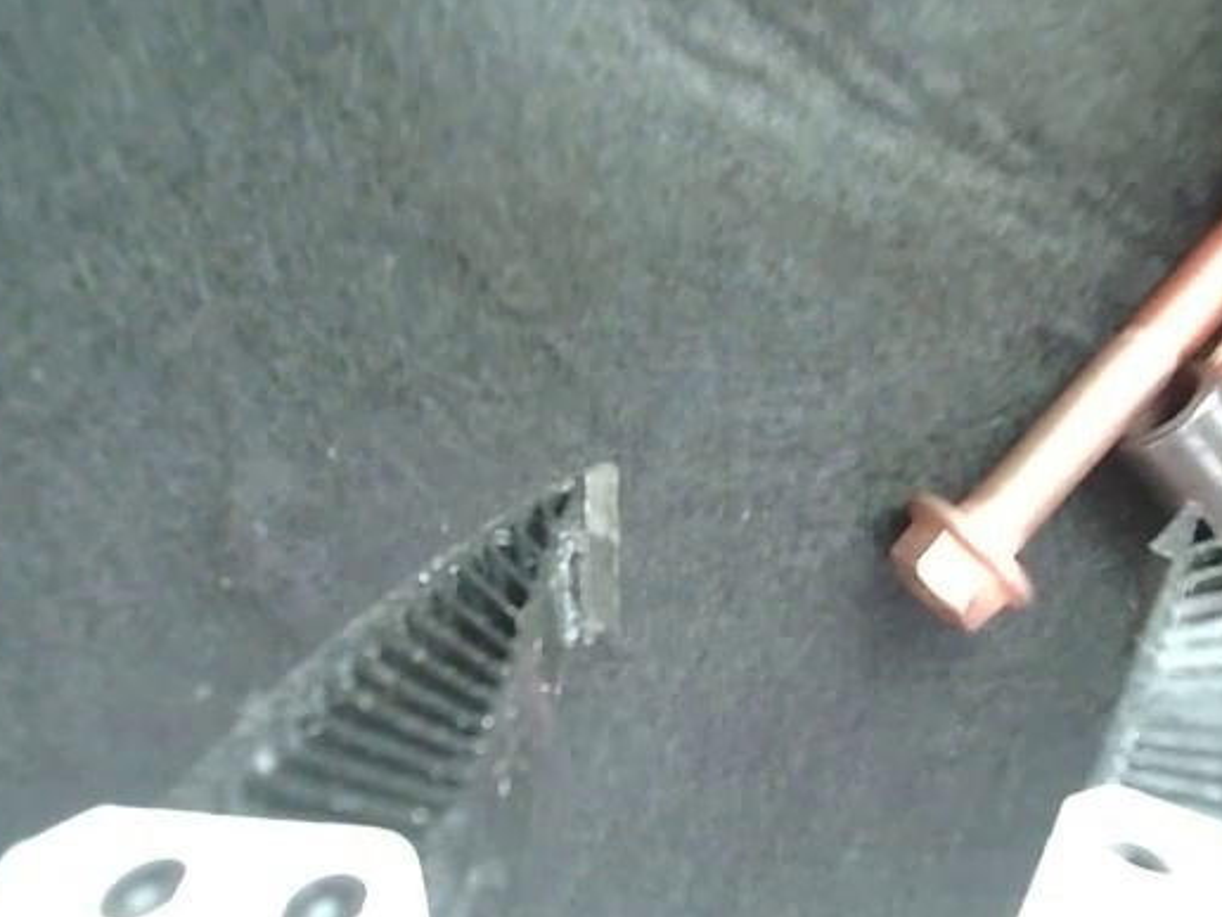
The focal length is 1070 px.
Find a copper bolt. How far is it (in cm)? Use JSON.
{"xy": [1102, 411], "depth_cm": 13.9}
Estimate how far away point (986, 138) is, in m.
0.146
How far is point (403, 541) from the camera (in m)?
0.134
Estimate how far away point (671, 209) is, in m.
0.139
